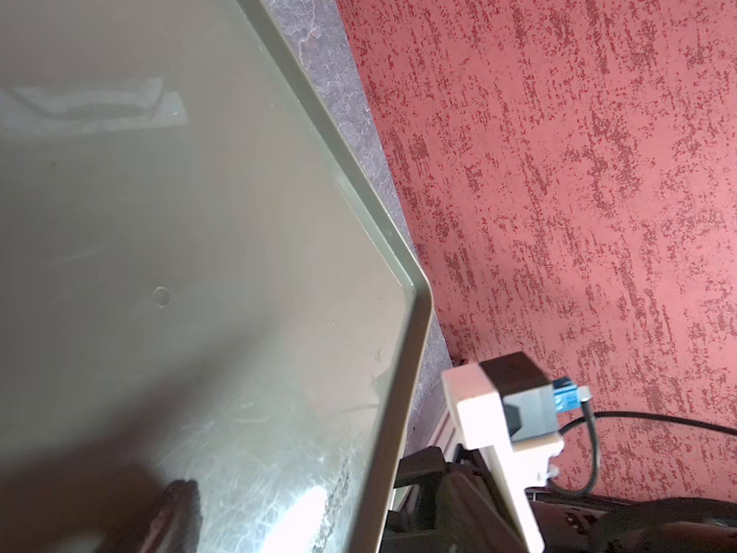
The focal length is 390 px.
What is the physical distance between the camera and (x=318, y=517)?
0.457 ft

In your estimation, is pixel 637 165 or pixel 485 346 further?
pixel 485 346

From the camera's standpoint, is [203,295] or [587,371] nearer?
[203,295]

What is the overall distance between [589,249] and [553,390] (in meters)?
0.526

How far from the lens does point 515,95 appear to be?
0.614 m

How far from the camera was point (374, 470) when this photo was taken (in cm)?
16.5

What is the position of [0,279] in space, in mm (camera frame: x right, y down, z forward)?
(-73, 1, 68)

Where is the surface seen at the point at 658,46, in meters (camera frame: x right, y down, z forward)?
(0.354, -0.268, 0.532)

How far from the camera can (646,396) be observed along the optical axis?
69.7 centimetres

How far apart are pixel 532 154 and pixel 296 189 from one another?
579mm

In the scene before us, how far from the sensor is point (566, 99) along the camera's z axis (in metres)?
0.590

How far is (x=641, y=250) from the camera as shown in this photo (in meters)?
0.621

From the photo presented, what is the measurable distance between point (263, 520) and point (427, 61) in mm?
673

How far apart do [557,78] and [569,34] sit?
51 millimetres

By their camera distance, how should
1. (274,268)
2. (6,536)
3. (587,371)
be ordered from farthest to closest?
(587,371), (274,268), (6,536)

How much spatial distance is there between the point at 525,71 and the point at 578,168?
6.01 inches

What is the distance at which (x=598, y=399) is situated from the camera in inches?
28.86

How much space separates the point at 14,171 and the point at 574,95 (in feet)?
2.167

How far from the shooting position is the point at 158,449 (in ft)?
0.304

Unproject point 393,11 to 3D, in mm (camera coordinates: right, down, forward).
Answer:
(37, -403, 642)

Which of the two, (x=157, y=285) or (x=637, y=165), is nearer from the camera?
(x=157, y=285)

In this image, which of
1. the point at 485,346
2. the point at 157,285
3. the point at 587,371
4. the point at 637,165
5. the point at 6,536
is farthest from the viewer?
the point at 485,346

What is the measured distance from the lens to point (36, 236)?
0.074 metres
